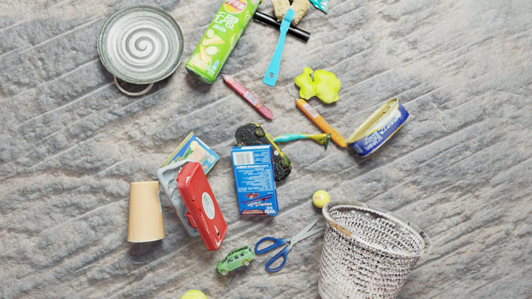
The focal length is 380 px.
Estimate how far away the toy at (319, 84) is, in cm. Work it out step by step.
Edge pixels: (294, 80), (340, 88)
Real span across the view ≈ 10.4 cm
Span in pixels = √((340 - 294)² + (88 - 80)²) = 47 px
Distance from the camera = focal length · real span / span in pixels = 380 · 10.4 / 47 = 84.1 cm
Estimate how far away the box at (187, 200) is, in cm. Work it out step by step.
Edge pixels: (174, 163), (217, 249)
Real span across the view ≈ 20.0 cm
Span in pixels = √((217 - 174)² + (249 - 163)²) = 96 px
Distance from the camera = focal length · real span / span in pixels = 380 · 20.0 / 96 = 79.2 cm
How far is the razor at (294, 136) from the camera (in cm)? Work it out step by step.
Edge pixels: (274, 137), (328, 144)
Real span across the view ≈ 12.2 cm
Span in pixels = √((328 - 274)² + (144 - 137)²) = 54 px
Distance from the camera = focal length · real span / span in pixels = 380 · 12.2 / 54 = 85.9 cm
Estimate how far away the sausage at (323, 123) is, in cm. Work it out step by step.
Edge pixels: (296, 98), (346, 147)
Real span across the view ≈ 15.7 cm
Span in pixels = √((346 - 296)² + (147 - 98)²) = 70 px
Distance from the camera = focal length · real span / span in pixels = 380 · 15.7 / 70 = 85.2 cm
